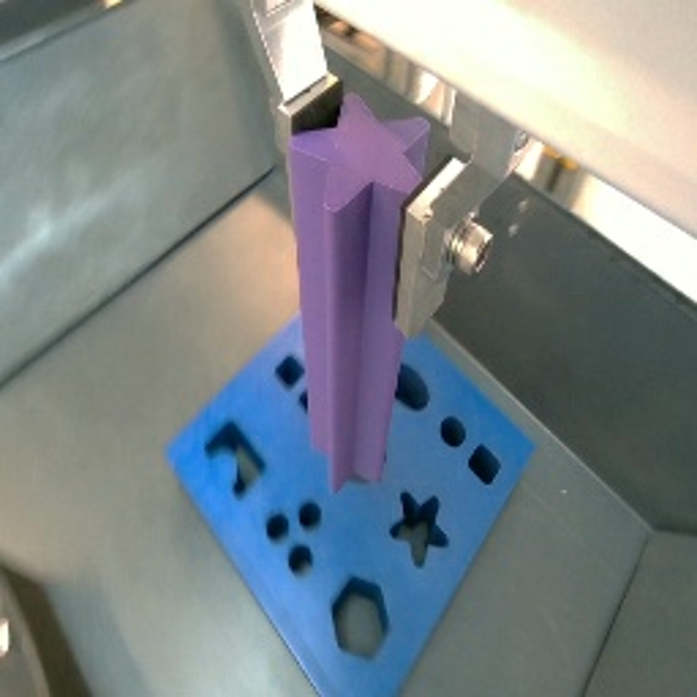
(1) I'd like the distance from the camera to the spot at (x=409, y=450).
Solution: Around 36.7 cm
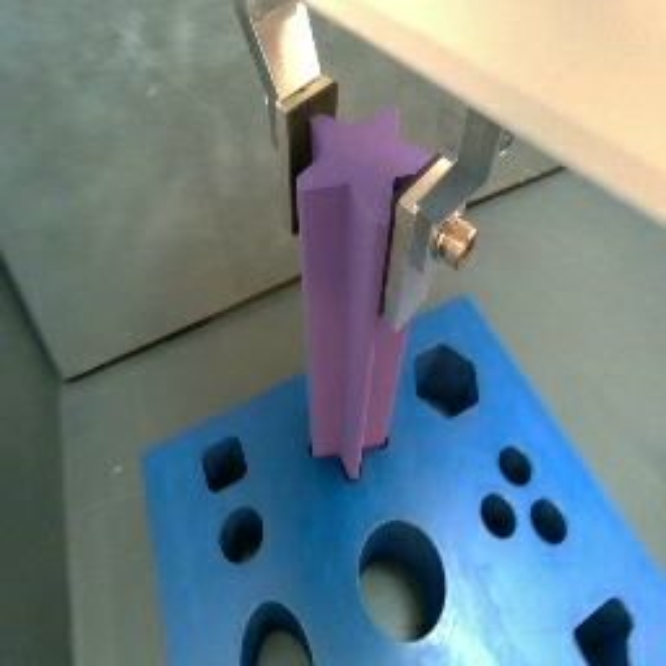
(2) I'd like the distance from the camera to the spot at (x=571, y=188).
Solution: Around 44.2 cm
